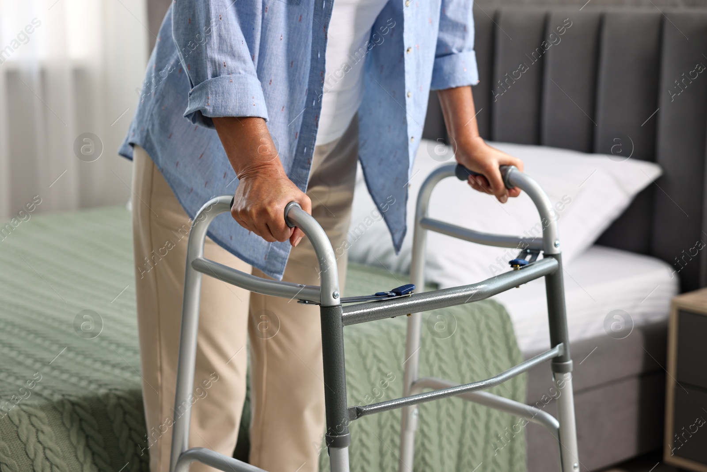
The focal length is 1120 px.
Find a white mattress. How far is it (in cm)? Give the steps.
Location: (594, 297)
Opposite edges: (511, 318), (676, 274)
Size in the image = √((676 − 511)² + (318 − 274)²) = 171 px
Actual size ≈ 37.9 cm
Depth = focal length × actual size / size in the image = 1120 × 37.9 / 171 = 248.2 cm
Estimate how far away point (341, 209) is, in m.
1.673
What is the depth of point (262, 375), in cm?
166.8
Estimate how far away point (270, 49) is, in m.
1.451
